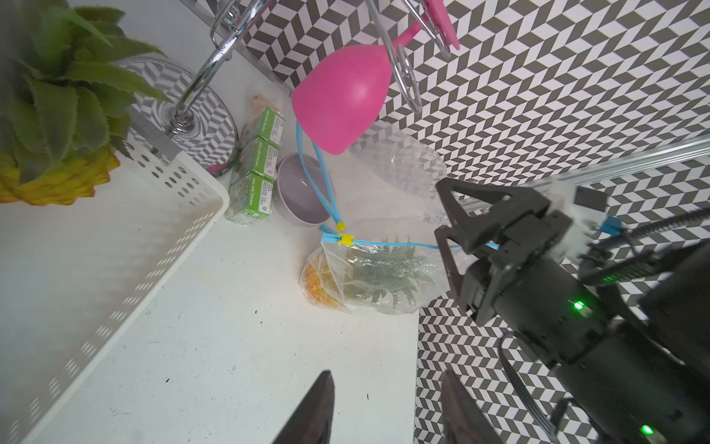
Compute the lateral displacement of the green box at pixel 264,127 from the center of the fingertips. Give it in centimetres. 15.3 to the left
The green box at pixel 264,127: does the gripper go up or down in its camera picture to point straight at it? up
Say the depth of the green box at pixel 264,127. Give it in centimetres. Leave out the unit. 35.8
